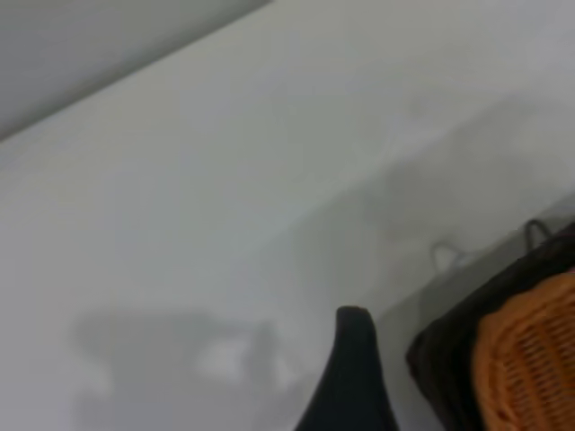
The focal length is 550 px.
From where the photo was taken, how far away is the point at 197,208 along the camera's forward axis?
1.309ft

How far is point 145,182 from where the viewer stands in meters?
0.40

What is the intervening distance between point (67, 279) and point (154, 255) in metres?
0.06

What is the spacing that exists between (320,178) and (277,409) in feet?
0.56

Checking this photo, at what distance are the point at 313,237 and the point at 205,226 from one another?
0.258 ft

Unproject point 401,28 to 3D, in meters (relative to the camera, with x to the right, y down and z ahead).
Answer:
(0.091, -0.165, 0.470)

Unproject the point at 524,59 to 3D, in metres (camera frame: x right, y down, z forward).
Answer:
(0.197, -0.139, 0.475)

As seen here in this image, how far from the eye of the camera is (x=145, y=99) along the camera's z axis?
16.42 inches

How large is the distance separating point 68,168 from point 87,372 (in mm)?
143

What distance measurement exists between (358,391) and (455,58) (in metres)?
0.43

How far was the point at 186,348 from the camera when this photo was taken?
368mm

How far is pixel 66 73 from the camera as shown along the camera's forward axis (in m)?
0.41

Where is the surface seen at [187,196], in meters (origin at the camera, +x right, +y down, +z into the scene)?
(-0.077, -0.019, 0.401)

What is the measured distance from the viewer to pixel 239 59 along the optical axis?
0.44m

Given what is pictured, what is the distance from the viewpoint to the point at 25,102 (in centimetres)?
40.0

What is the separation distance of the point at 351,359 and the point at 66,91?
38.0cm

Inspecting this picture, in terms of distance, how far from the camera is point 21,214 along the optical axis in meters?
0.38

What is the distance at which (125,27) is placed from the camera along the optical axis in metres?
0.41
